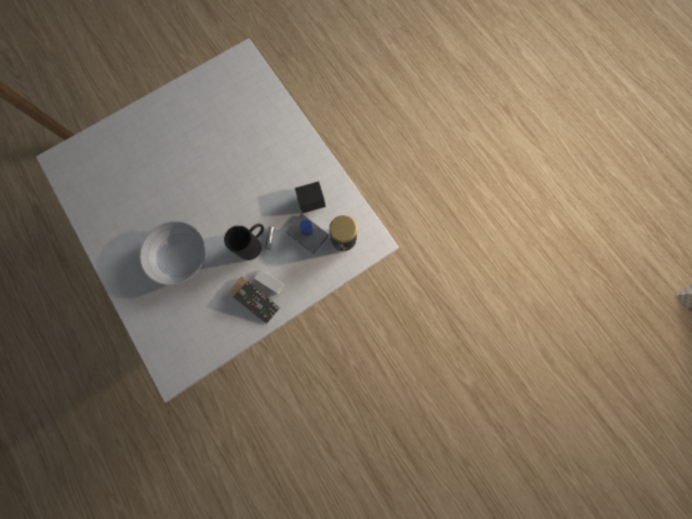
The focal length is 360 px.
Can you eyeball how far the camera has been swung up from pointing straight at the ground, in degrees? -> Roughly 12 deg.
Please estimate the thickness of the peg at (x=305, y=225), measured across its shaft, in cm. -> Roughly 3.5 cm.
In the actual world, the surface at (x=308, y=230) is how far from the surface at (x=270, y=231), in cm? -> Roughly 12.2 cm.
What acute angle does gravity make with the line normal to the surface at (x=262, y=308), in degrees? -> Roughly 18 deg.
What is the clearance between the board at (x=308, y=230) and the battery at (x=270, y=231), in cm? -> Roughly 3.6 cm.
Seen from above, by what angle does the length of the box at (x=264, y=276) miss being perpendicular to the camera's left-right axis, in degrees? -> Roughly 55 deg.
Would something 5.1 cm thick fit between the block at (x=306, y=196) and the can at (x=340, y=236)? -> Yes.
